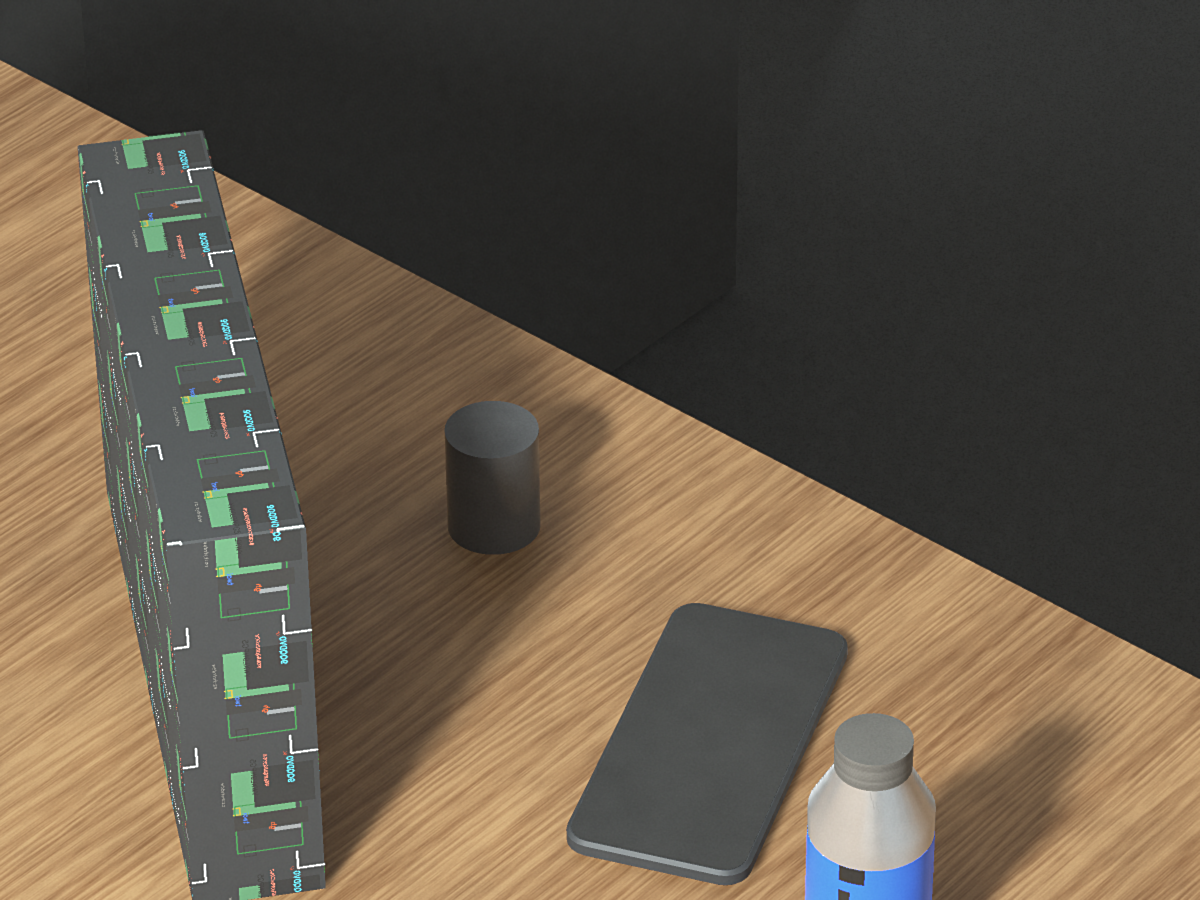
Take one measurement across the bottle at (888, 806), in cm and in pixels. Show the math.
Physical size ~ 4.8 cm
Opposite edges: (808, 805), (935, 808)
Size in pixels = sqrt((935 - 808)**2 + (808 - 805)**2) = 127 px
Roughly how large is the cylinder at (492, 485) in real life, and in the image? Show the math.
Physical size ~ 6.6 cm
Opposite edges: (490, 401), (494, 554)
Size in pixels = sqrt((494 - 490)**2 + (554 - 401)**2) = 153 px
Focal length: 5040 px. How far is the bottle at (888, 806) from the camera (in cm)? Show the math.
Depth = focal length * physical size / size in pixels = 5040 * 4.8 / 127 = 190.5 cm
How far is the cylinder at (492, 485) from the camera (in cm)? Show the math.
Depth = focal length * physical size / size in pixels = 5040 * 6.6 / 153 = 217.4 cm
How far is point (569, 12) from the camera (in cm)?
357.6
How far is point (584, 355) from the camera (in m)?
3.77
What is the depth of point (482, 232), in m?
3.60
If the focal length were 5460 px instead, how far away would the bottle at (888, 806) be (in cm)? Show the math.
Depth = focal length * physical size / size in pixels = 5460 * 4.8 / 127 = 206.4 cm
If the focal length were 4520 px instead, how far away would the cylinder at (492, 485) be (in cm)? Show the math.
Depth = focal length * physical size / size in pixels = 4520 * 6.6 / 153 = 195.0 cm
